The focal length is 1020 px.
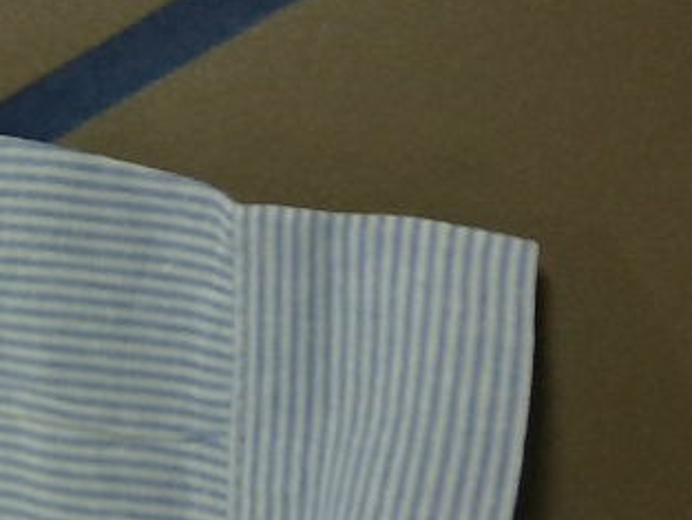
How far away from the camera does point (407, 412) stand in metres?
0.154

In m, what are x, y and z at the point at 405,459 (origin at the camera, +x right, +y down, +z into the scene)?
(0.009, 0.029, 0.153)

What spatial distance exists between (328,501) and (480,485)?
22mm

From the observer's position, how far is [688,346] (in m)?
0.158

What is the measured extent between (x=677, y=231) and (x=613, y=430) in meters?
0.031

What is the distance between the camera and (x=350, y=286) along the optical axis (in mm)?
157

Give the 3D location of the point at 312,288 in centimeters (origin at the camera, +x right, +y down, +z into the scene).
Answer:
(-0.5, 0.4, 15.7)

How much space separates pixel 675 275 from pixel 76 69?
0.321ft

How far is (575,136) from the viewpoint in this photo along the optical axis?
0.520ft

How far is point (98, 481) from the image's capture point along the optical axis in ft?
0.528

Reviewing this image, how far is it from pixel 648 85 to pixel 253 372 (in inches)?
2.88

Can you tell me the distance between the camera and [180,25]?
0.530 feet

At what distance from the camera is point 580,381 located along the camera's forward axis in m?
0.159

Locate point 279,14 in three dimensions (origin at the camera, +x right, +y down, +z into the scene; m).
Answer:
(-0.010, -0.039, 0.161)

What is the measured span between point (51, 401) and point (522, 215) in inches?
3.13

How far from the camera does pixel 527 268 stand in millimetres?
155

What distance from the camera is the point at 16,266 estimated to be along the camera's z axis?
16.1cm
